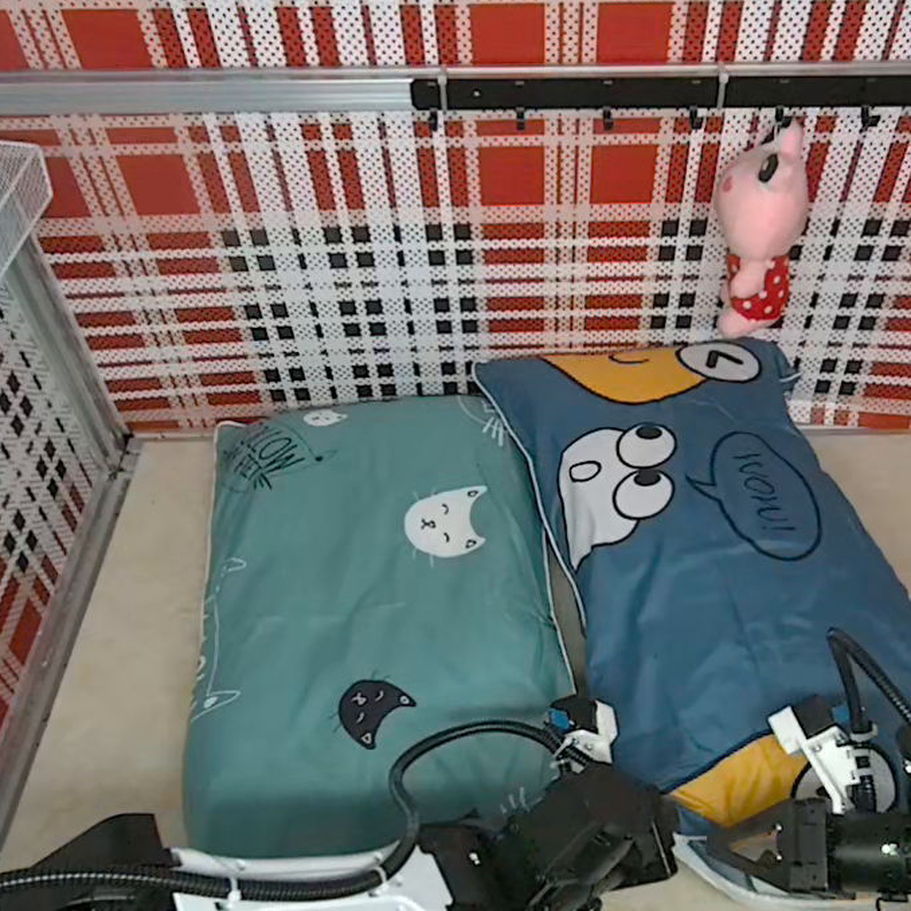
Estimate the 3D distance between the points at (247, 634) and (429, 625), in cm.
17.6
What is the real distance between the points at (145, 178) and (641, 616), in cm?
66.9
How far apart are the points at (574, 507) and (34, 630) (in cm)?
63.3
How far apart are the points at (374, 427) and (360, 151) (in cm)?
30.2
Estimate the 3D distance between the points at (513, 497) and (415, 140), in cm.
37.6
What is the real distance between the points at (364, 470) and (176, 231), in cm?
32.2
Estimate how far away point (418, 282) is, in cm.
111.9
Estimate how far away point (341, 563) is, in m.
1.017
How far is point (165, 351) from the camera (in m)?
1.182
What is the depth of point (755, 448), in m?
1.028
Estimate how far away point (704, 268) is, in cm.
111.8
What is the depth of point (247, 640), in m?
0.949
